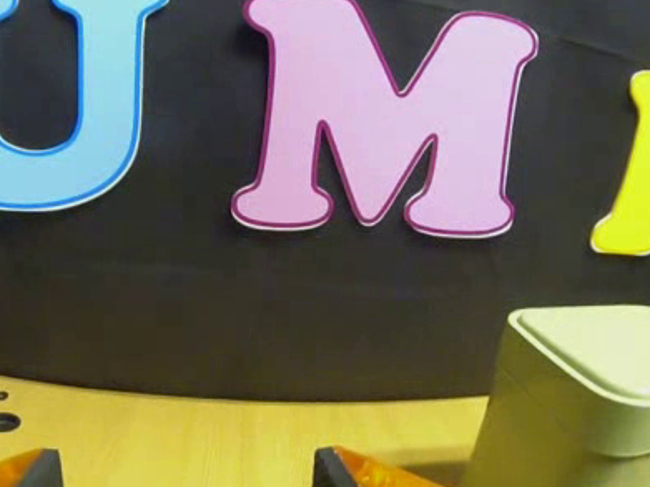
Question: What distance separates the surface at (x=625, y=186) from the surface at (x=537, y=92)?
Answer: ~199 mm.

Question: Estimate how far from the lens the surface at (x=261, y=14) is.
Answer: ~541 mm.

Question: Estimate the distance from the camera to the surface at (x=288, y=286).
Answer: ~664 mm.

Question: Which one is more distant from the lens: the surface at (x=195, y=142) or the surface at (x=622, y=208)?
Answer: The surface at (x=622, y=208).

